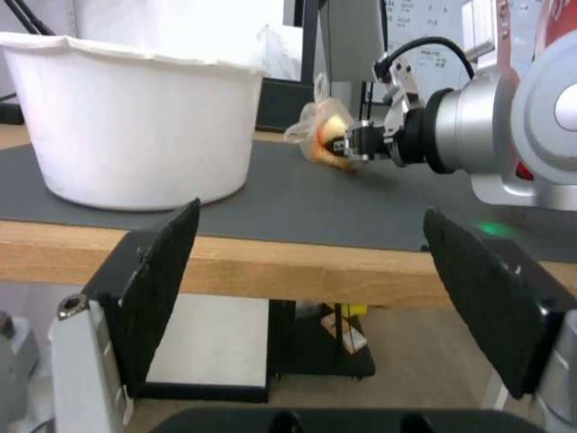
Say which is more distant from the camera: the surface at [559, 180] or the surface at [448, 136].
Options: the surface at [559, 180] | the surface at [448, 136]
the surface at [448, 136]
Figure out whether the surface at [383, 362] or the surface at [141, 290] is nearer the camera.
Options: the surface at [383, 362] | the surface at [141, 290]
the surface at [141, 290]
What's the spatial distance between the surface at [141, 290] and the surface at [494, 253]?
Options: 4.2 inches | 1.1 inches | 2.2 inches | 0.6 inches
4.2 inches
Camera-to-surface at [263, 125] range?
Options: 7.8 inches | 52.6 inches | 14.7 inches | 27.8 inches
27.8 inches
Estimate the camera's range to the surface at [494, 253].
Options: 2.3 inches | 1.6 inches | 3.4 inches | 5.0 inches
3.4 inches
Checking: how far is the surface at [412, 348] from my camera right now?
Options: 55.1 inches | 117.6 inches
55.1 inches
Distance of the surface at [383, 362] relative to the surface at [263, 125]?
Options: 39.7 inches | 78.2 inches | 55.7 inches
39.7 inches
